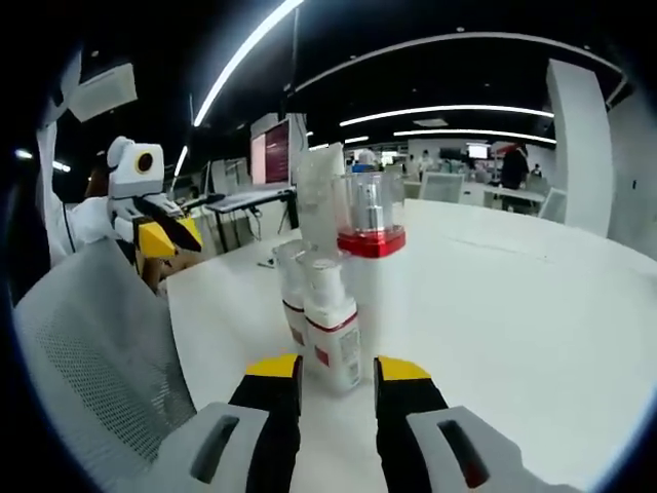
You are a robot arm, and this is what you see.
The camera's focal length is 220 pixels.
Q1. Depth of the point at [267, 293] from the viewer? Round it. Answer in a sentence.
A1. The z-distance from the camera to the point at [267, 293] is 13 in.

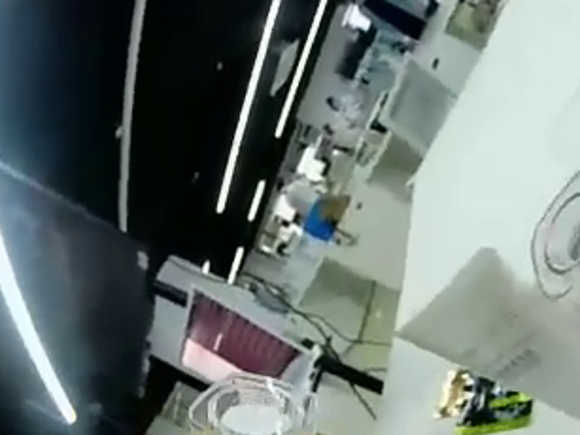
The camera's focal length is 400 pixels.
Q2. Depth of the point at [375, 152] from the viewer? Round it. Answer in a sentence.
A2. The z-distance from the camera to the point at [375, 152] is 108 in.

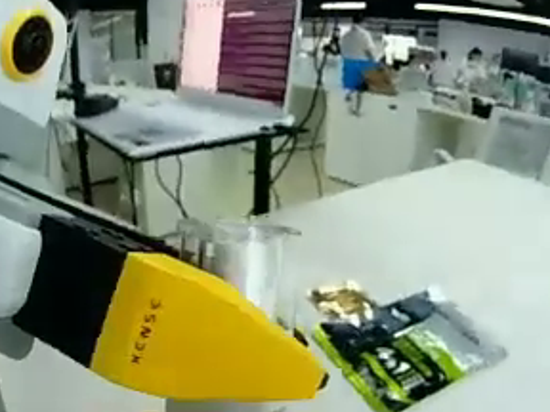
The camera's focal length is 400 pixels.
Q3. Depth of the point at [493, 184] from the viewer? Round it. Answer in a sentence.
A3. The z-distance from the camera to the point at [493, 184] is 34 in.

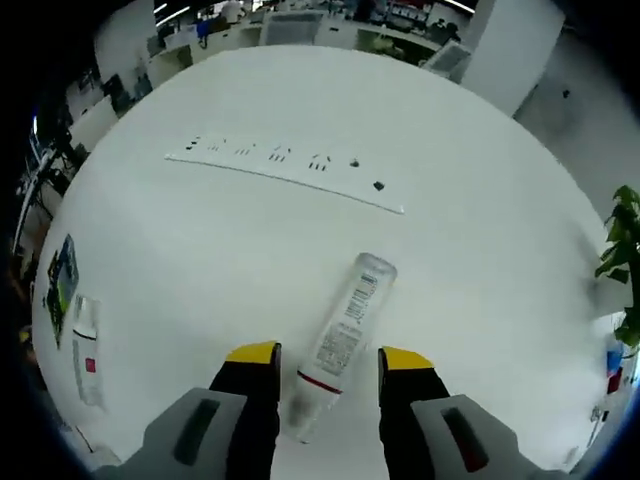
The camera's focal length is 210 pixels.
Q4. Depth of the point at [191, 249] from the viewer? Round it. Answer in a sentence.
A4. The z-distance from the camera to the point at [191, 249] is 6 in.

